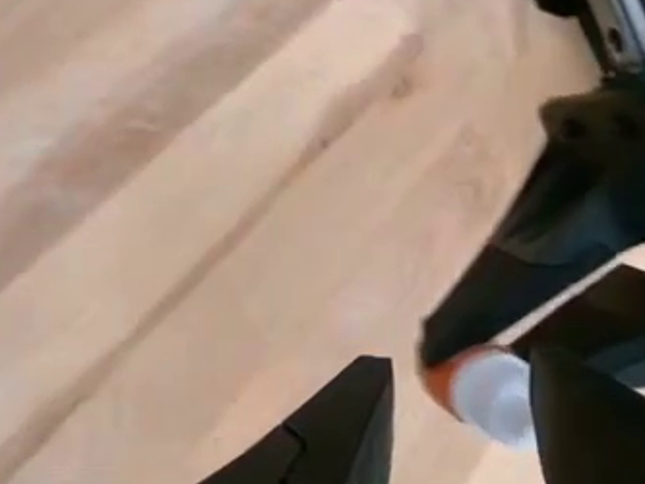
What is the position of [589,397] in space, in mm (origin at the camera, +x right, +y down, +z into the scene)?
(35, 20, 77)

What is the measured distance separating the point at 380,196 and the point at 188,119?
9.8 centimetres

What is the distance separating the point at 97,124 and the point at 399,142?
0.141m

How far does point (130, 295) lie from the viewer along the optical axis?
0.809 ft

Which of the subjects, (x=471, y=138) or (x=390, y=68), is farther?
(x=471, y=138)

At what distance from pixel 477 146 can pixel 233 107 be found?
0.143 metres

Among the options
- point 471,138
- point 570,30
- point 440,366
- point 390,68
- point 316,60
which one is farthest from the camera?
point 570,30

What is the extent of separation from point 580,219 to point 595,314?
3.4 centimetres

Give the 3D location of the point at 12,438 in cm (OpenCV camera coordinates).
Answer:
(-10.4, 6.7, 22.5)

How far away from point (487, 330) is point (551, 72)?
289mm

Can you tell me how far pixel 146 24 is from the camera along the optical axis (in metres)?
0.253

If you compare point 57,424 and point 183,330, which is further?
point 183,330

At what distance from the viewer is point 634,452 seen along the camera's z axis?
63 millimetres

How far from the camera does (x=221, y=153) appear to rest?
26.7 centimetres

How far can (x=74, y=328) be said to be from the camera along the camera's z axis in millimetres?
236

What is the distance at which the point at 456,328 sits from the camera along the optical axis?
5.47 inches

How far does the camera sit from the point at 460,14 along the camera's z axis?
33.8 cm

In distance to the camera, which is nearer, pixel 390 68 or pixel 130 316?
pixel 130 316

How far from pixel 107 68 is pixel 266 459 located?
21.1 centimetres

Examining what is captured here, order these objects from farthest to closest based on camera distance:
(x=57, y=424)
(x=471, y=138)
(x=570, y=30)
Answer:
(x=570, y=30), (x=471, y=138), (x=57, y=424)

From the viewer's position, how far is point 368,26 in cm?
30.6

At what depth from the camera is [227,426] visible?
264 millimetres

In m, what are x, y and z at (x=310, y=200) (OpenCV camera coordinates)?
(-0.004, -0.019, 0.288)
